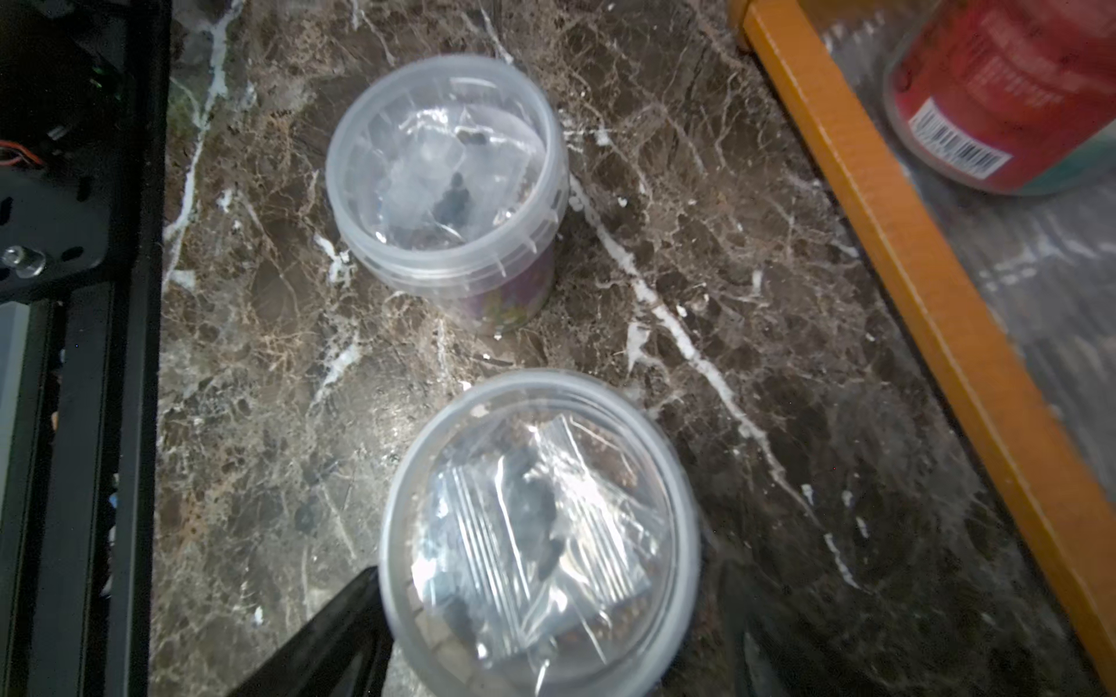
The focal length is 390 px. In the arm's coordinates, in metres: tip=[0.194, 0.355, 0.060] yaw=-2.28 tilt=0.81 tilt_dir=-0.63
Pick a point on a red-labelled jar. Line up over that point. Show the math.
Red-labelled jar: at (1015, 91)
Spot straight below the gripper: (555, 580)
Gap right in the picture: about 0.140 m
Gap up in the picture: about 0.128 m
Picture right, in the arm's axes = (cos(yaw), sin(yaw)) = (cos(-2.28), sin(-2.28)) = (-0.651, -0.759)
Picture up, in the arm's axes = (-sin(yaw), cos(yaw)) = (0.759, -0.651)
Move = gap right * picture right + gap up * picture up = 0.140 * (-0.651, -0.759) + 0.128 * (0.759, -0.651) = (0.006, -0.190) m
Goal = tip + move = (0.194, 0.355) + (0.006, -0.190) = (0.200, 0.165) m
Distance to move = sqrt(0.006^2 + (-0.190)^2) = 0.190 m
Lined up before moving (within 0.02 m)? 0.190 >= 0.02, so no
